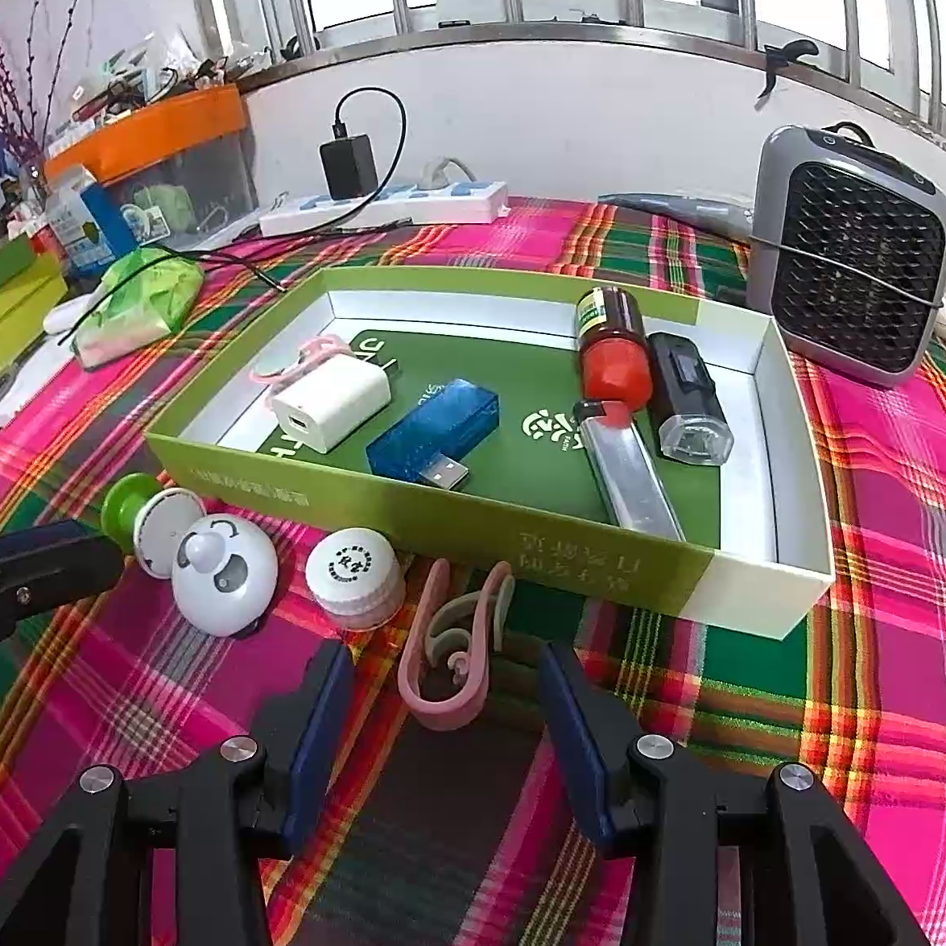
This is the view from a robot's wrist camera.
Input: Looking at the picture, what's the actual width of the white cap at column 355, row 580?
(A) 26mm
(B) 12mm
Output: A
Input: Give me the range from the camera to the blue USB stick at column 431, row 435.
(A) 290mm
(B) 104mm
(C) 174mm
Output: C
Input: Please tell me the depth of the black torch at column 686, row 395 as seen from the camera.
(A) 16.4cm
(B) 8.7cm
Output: A
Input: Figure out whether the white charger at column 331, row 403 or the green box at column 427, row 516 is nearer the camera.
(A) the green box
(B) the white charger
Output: A
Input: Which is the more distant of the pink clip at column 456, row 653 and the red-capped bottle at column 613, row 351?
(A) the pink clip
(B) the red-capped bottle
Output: B
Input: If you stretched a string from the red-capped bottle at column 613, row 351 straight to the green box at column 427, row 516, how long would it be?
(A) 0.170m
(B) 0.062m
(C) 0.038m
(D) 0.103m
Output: D
